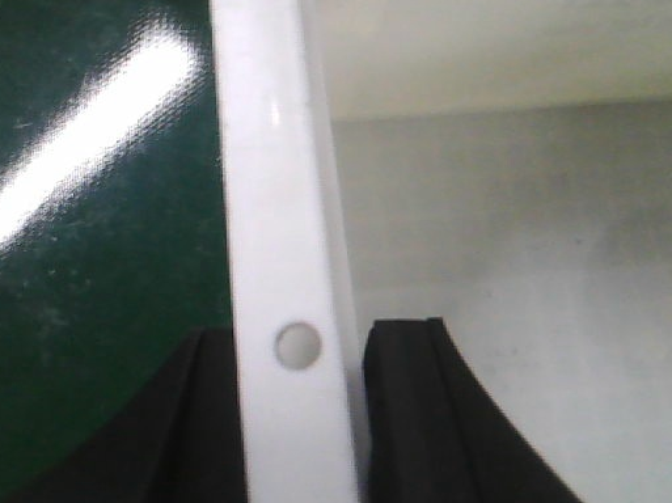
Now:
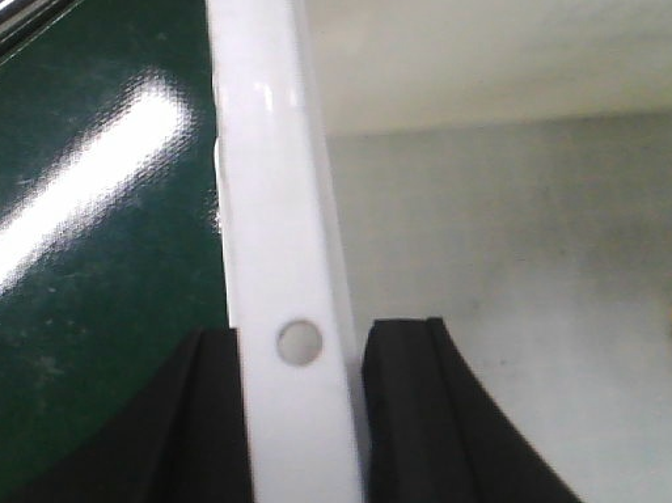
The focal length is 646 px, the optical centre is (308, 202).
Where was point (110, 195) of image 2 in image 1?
[113, 141]
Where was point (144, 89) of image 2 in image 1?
[147, 27]
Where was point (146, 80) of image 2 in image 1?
[148, 17]
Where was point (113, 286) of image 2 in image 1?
[117, 235]
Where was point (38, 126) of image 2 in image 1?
[36, 66]
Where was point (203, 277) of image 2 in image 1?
[211, 227]
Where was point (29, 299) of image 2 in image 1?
[31, 248]
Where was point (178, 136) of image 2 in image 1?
[184, 78]
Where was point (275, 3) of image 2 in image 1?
moved
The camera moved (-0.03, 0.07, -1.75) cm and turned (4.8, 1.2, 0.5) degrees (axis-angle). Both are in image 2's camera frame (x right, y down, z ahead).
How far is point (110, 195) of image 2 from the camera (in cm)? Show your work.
Same point in image 1: (113, 141)
Lens distortion: small
Without the rotation = (113, 141) rotated by (-4.8, -1.2, -0.5) degrees = (99, 197)
Parallax in x = 99 - 110 = -11 px
Pixels from centre = 99 - 308 = -209 px
Depth = (focal length * move right - pixels from centre * move ahead) / parallax = (646 * (-0.03) - (-209) * (-1.75)) / (-11) = (-19.38 - 365.75) / (-11) = -385.13 / (-11) = 35.0 cm
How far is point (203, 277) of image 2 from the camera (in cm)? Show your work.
Same point in image 1: (211, 227)
Lens distortion: small
Without the rotation = (211, 227) rotated by (-4.8, -1.2, -0.5) degrees = (197, 283)
Parallax in x = 197 - 203 = -6 px, too small to triangulate
Estimated depth ~ 33.5 cm
